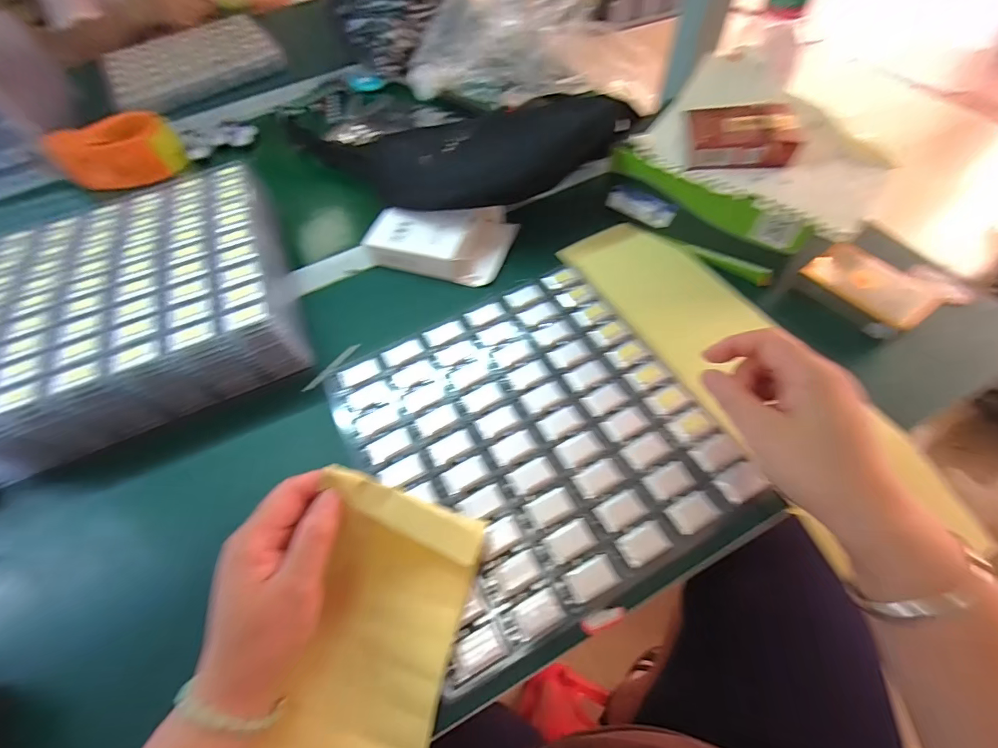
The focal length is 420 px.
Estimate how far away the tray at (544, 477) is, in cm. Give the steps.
Opposite edges: (445, 684), (783, 505)
Real size ≈ 30.8 cm
Apparent size = sqrt((783 - 445)^2 + (684 - 505)^2) = 382 px
Depth = focal length * real size / apparent size = 420 * 30.8 / 382 = 33.9 cm
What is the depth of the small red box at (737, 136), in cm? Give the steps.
Opposite edges: (687, 137), (802, 135)
Real size ≈ 10.2 cm
Apparent size = sqrt((802 - 687)^2 + (137 - 135)^2) = 115 px
Depth = focal length * real size / apparent size = 420 * 10.2 / 115 = 37.3 cm
